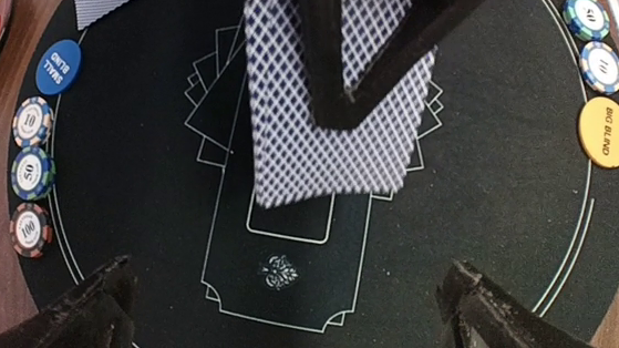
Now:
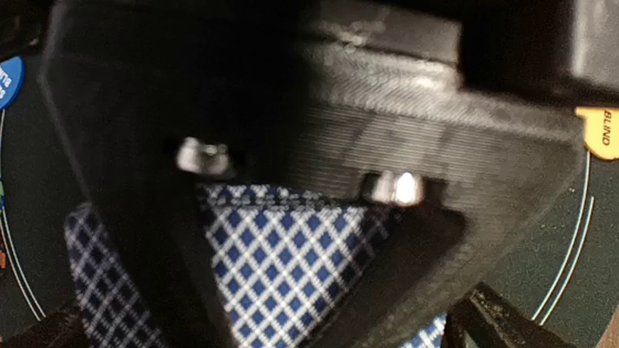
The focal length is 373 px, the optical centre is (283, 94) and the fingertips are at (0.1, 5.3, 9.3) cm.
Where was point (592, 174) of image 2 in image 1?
[594, 180]
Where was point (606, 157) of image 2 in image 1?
[605, 165]
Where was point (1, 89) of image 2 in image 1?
[58, 75]
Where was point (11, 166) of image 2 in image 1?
[66, 147]
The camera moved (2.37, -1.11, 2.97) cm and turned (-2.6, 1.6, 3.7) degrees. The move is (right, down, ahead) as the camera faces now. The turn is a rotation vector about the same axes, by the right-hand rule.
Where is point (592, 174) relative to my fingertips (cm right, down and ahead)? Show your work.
Match in image 1: (594, 180)
Lens distortion: too large to triangulate
Depth by eye ~ 15.4 cm
Right of the camera ~ 17.1 cm
Down from the camera ~ 4.4 cm
From the fingertips = (right, down, depth) - fingertips = (17.1, 4.4, 15.4) - (0.1, 5.3, 9.3) = (17.0, -0.9, 6.1) cm
Is that point where the fingertips would close? no
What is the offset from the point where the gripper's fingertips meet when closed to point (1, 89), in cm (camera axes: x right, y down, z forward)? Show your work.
Match in image 1: (58, 75)
Lens distortion: too large to triangulate
Depth by eye ~ 22.2 cm
Right of the camera ~ -20.8 cm
Down from the camera ~ -0.4 cm
From the fingertips = (right, down, depth) - fingertips = (-20.8, -0.4, 22.2) - (0.1, 5.3, 9.3) = (-20.9, -5.7, 12.9) cm
Is that point where the fingertips would close? no
